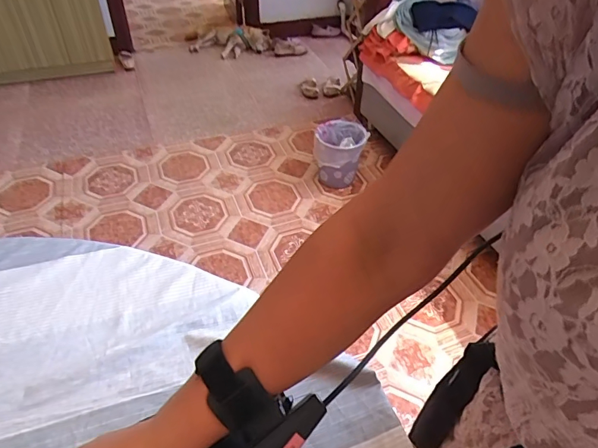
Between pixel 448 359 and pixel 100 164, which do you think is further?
pixel 100 164

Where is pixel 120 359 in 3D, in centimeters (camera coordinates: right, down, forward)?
(-18.6, 14.2, 45.4)

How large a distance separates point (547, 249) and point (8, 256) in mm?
611

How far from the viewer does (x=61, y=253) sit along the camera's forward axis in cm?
57.8

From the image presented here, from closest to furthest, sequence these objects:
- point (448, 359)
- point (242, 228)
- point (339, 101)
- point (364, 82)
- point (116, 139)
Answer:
point (448, 359) < point (242, 228) < point (364, 82) < point (116, 139) < point (339, 101)

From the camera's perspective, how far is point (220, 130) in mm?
2288

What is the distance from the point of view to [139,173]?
6.647 feet

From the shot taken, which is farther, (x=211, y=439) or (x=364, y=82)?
(x=364, y=82)

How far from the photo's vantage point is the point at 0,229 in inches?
67.67

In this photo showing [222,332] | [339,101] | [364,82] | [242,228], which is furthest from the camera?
[339,101]

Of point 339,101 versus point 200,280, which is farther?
point 339,101

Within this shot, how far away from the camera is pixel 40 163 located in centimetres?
206.8

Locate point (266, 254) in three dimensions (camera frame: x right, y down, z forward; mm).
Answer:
(-121, 110, 1595)

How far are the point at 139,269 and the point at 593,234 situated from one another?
0.499 metres

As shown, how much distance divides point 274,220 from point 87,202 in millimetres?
810

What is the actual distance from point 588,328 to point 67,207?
6.433 feet

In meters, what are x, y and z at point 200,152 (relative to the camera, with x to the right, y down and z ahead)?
(-0.480, -0.350, 2.125)

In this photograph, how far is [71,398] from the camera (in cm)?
42.7

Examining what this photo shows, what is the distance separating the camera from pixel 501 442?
1.150ft

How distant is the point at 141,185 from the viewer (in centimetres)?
196.1

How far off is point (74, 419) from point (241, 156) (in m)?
1.758

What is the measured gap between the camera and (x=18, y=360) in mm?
457

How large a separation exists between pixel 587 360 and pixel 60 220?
192.4 centimetres
